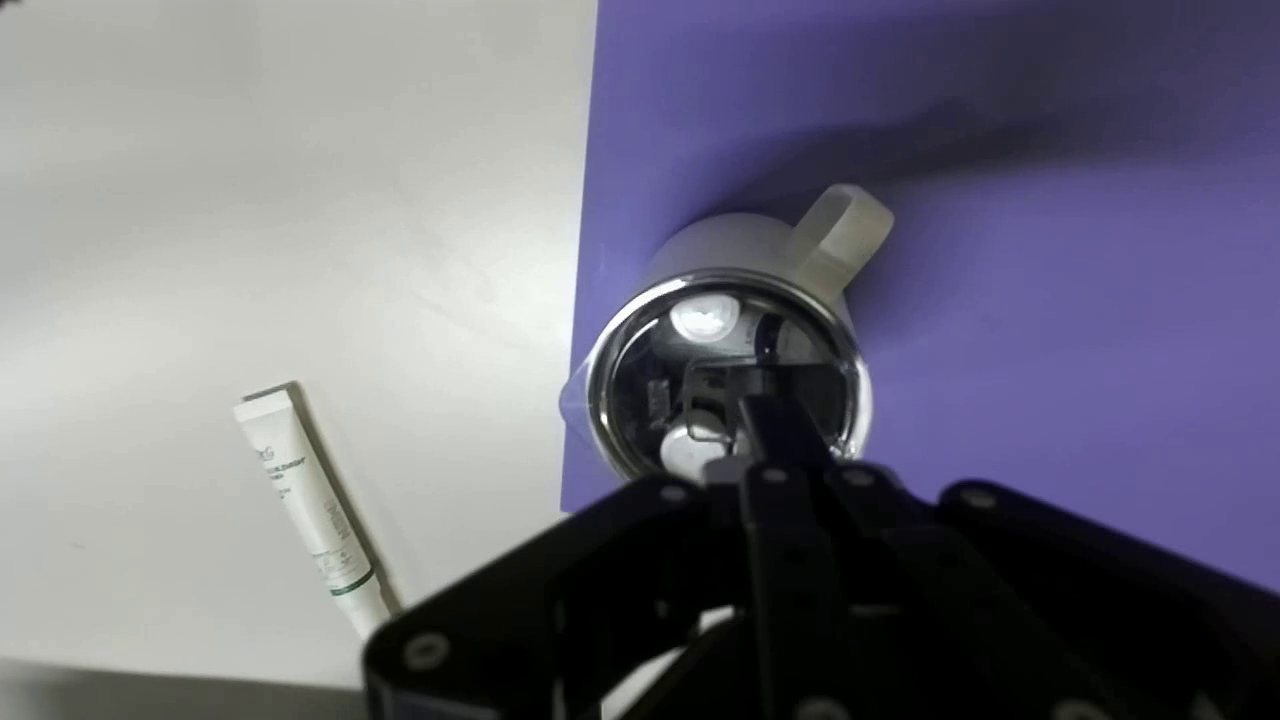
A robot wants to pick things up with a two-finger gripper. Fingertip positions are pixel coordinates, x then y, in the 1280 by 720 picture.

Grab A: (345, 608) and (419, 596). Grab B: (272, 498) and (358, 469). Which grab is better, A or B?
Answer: B

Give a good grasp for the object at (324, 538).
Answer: [[271, 513], [377, 490]]

